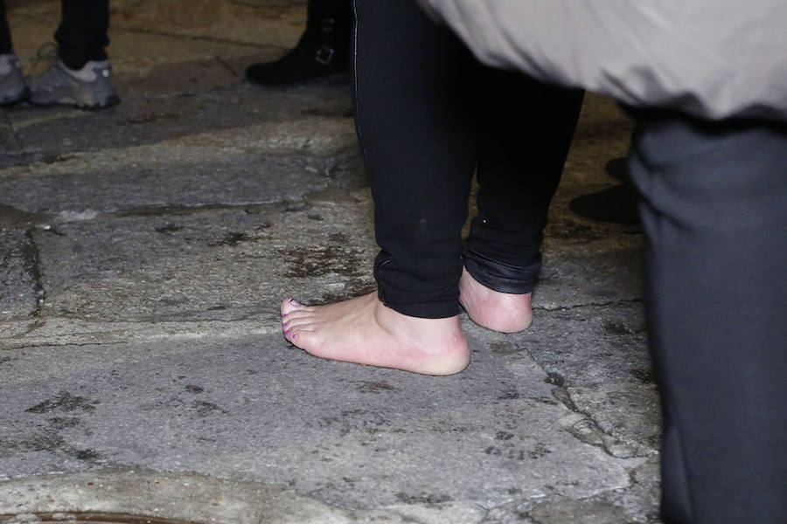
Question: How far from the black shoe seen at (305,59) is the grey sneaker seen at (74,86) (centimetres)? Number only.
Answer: 45.4

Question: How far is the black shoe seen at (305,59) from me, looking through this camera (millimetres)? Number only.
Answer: 3046

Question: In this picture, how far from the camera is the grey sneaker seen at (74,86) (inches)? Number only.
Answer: 112.2

